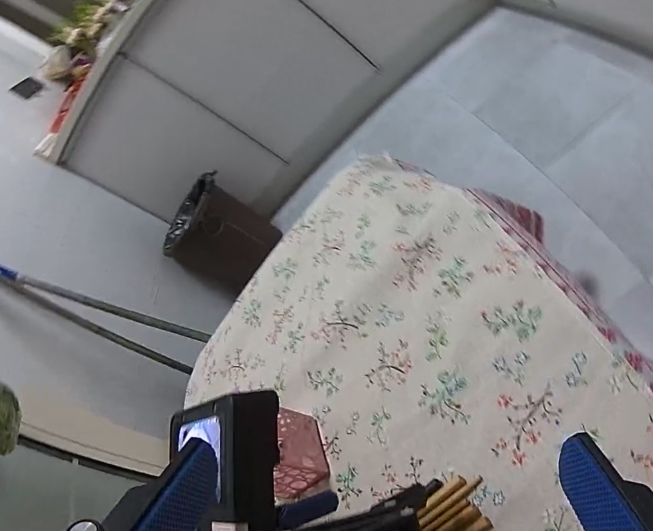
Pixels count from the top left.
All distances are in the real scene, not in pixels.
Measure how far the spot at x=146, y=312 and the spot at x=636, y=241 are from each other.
approximately 1084 mm
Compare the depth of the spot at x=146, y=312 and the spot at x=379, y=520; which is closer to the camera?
the spot at x=379, y=520
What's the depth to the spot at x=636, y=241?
approximately 490 mm
